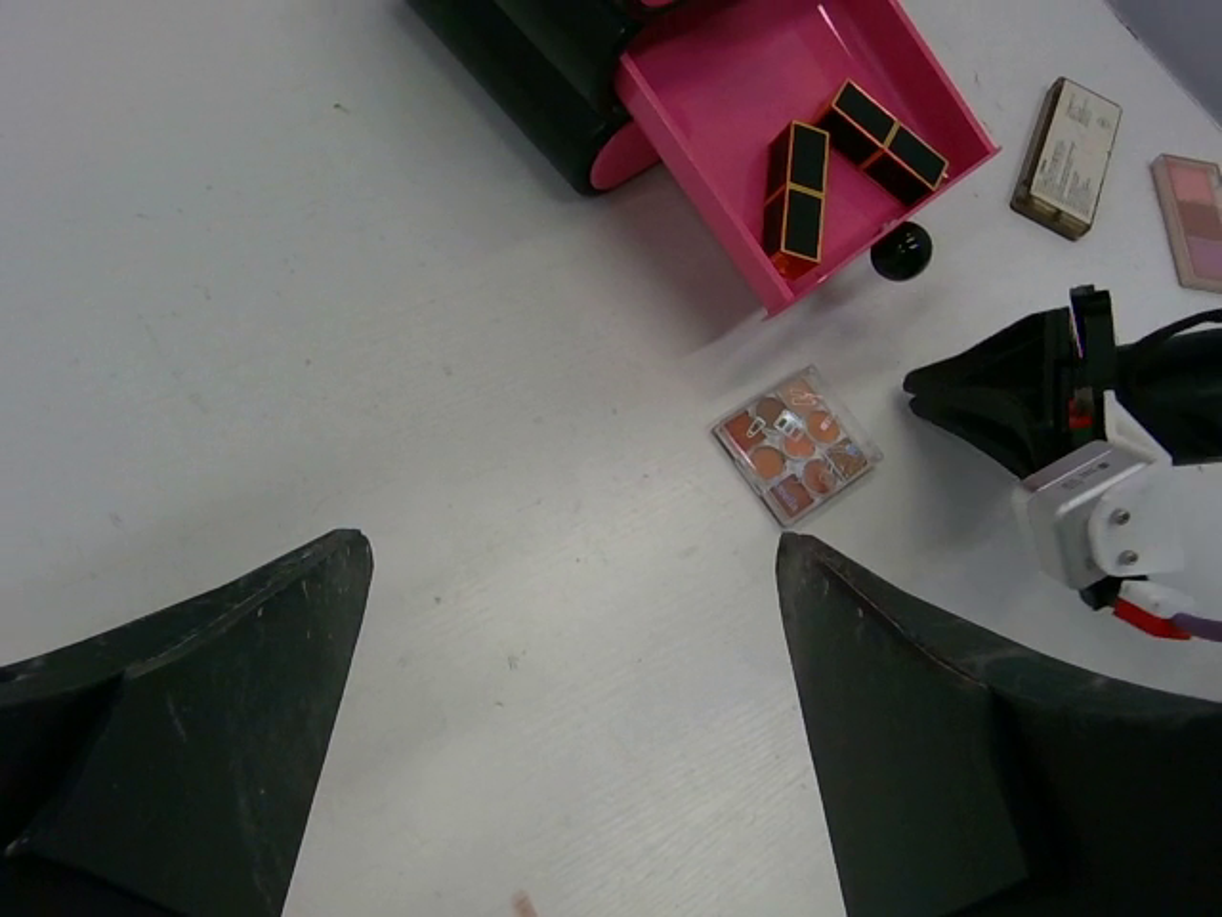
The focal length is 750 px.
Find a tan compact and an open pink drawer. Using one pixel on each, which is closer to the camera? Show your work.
Tan compact: pixel (1070, 157), depth ≈ 50.6 cm
Open pink drawer: pixel (726, 94), depth ≈ 39.0 cm
Compare the depths: 39.0 < 50.6
Closer to the camera: open pink drawer
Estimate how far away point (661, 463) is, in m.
0.39
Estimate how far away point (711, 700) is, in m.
0.36
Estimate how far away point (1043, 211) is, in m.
0.49
